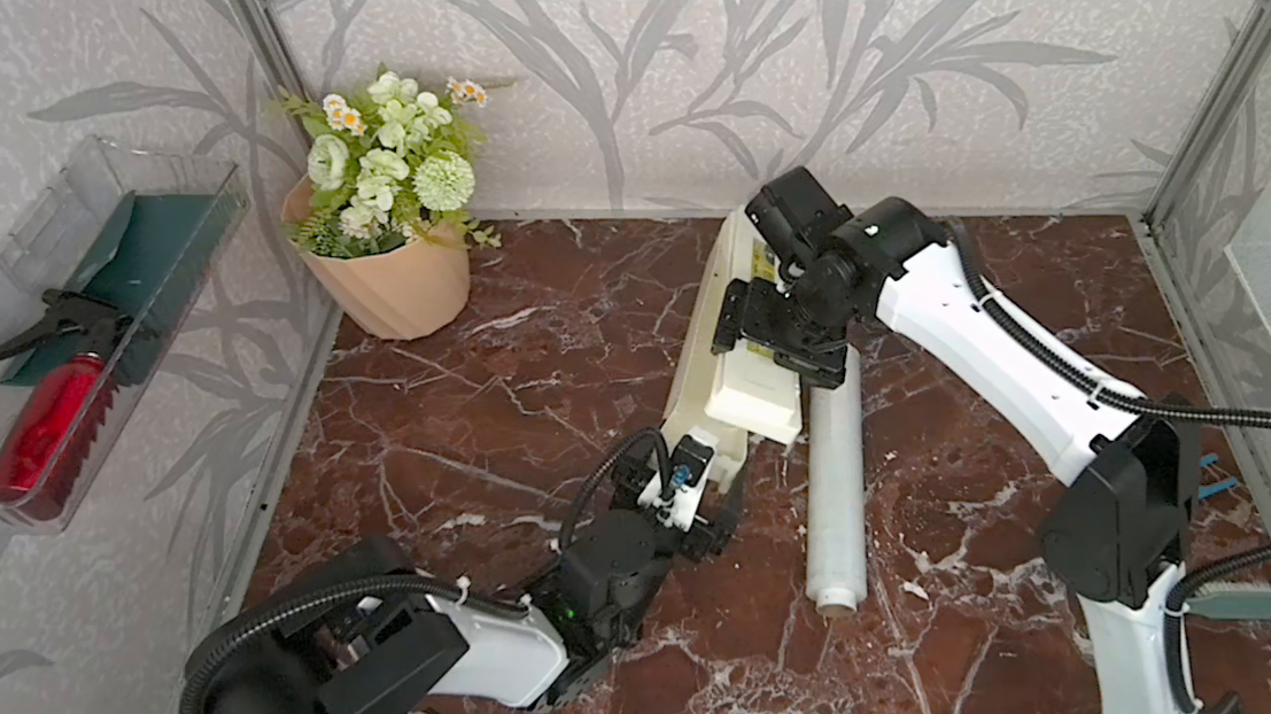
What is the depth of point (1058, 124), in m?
1.16
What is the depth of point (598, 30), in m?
1.05
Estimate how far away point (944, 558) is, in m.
0.91
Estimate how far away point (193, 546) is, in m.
0.91
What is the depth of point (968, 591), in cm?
88.6
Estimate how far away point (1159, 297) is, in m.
1.15
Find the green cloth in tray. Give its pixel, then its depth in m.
(155, 242), 0.771 m
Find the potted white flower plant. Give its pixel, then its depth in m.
(378, 203), 0.881 m
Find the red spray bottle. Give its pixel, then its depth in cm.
(61, 428), 58.7 cm
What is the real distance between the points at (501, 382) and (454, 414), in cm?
6.7
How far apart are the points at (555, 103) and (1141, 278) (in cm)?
83.5
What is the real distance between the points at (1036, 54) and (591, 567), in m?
0.84
